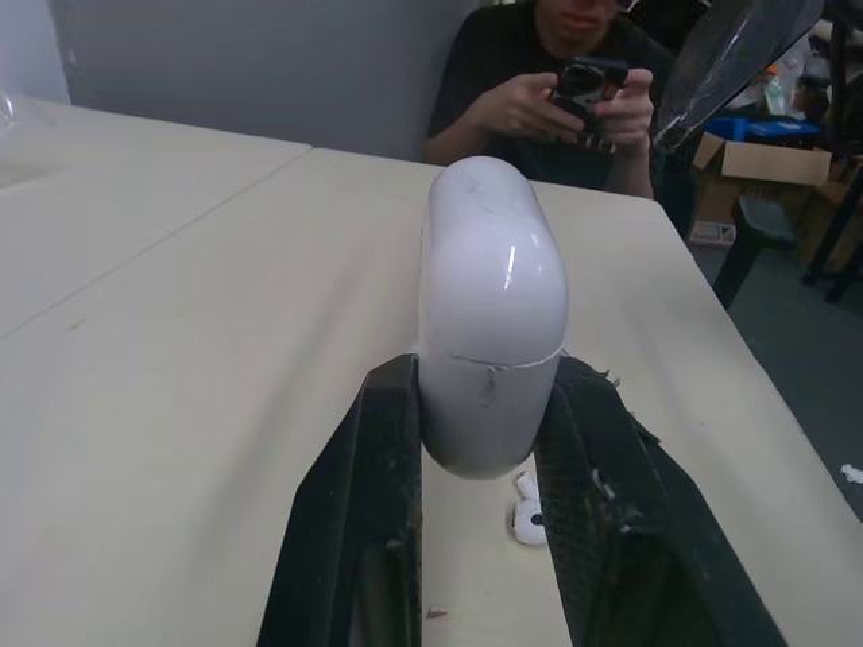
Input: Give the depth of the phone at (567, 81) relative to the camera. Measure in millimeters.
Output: Approximately 578 mm.
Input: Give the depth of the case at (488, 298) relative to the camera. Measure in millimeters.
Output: Approximately 69 mm.
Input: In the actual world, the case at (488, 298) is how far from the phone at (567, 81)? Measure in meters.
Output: They're about 0.589 m apart.
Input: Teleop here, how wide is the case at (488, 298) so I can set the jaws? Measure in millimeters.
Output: Roughly 20 mm.
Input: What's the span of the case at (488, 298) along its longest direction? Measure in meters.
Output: It measures roughly 0.055 m.
